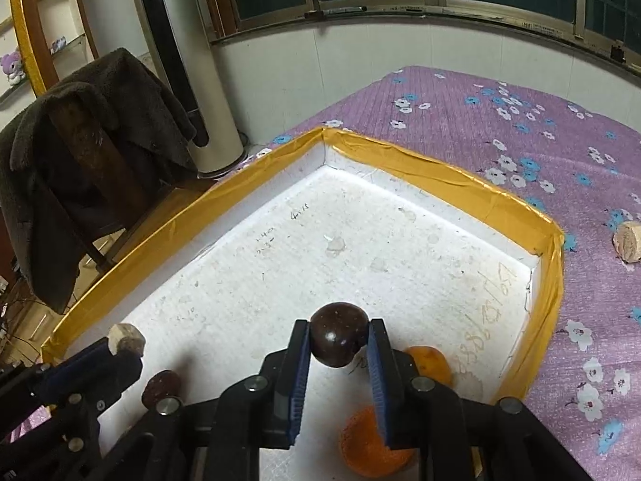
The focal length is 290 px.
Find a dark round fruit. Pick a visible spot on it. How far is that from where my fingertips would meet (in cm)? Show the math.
Where the fingertips would meet: pixel (339, 336), depth ≈ 12.9 cm
Dark round fruit: pixel (339, 335), depth ≈ 10.7 cm
Forward = object depth - fingertip depth = 10.7 - 12.9 = -2.2 cm
Right of the fingertips ≈ 0.0 cm
Down from the fingertips ≈ -0.7 cm
Distance = sqrt(forward^2 + right^2 + down^2) = sqrt((-2.2)^2 + 0.0^2 + (-0.7)^2) = 2.3 cm
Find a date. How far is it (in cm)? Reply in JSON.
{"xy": [162, 387], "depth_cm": 13.3}
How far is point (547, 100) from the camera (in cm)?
36.5
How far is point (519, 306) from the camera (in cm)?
15.8
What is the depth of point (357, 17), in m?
0.95
